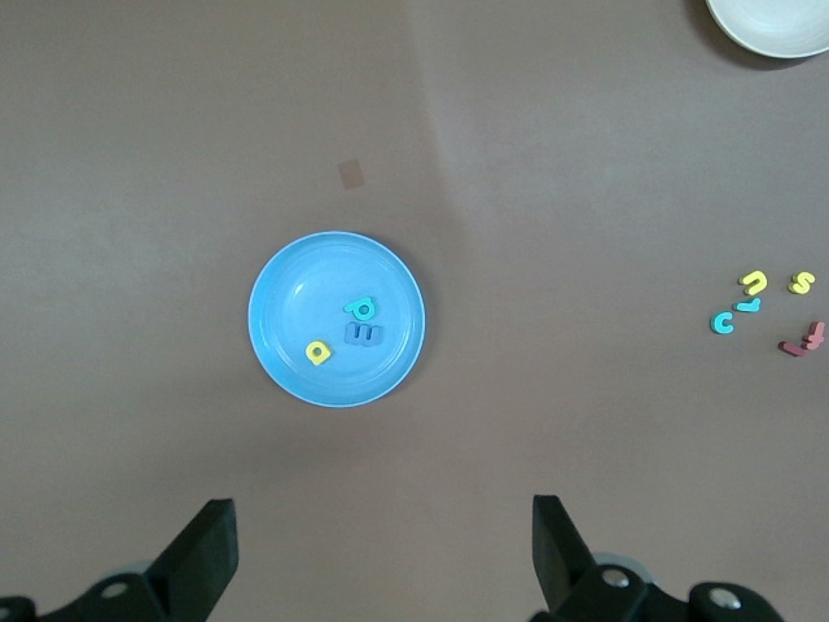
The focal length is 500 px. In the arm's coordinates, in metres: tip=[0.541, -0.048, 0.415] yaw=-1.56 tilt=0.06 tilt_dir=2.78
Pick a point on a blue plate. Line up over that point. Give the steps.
Blue plate: at (327, 272)
Going straight down, the gripper lands at: (417, 321)
Gap right in the picture ~ -0.102 m
Gap up in the picture ~ 0.056 m
Picture right, in the arm's axes = (cos(yaw), sin(yaw)) = (cos(-1.56), sin(-1.56)) = (0.011, -1.000)
Picture up, in the arm's axes = (-sin(yaw), cos(yaw)) = (1.000, 0.011)
Move = gap right * picture right + gap up * picture up = -0.102 * (0.011, -1.000) + 0.056 * (1.000, 0.011) = (0.055, 0.103) m
New position = tip + move = (0.541, -0.048) + (0.055, 0.103) = (0.596, 0.055) m
Length of the move = sqrt(0.055**2 + 0.103**2) = 0.117 m
Lined up already (within 0.02 m)? 0.117 >= 0.02, so no
